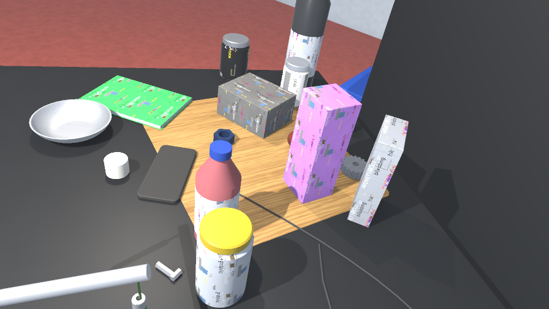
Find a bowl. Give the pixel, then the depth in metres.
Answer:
(70,120), 0.763 metres

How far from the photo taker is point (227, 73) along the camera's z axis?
3.271 feet

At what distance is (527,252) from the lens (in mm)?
736

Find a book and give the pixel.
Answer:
[139,101]

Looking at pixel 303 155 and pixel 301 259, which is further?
pixel 303 155

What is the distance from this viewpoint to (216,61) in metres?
2.80

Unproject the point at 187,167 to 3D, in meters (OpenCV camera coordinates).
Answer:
(-0.166, 0.024, 0.697)

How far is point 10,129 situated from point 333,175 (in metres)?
0.63

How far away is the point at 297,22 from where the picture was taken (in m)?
0.93

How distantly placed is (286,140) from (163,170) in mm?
283

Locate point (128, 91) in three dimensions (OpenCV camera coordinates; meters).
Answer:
(-0.346, -0.151, 0.873)

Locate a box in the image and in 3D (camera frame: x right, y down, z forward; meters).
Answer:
[255,104], at (-0.040, -0.108, 0.791)

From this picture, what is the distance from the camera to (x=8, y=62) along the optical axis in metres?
2.33

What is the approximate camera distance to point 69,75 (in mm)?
909

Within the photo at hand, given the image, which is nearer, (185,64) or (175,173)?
(175,173)

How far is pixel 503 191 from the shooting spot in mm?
780

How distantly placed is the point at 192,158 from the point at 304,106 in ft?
0.83

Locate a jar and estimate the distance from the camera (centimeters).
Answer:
(234, 56), 96.4 centimeters

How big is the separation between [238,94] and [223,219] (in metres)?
0.42

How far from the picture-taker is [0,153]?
26.11 inches

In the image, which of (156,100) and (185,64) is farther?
(185,64)
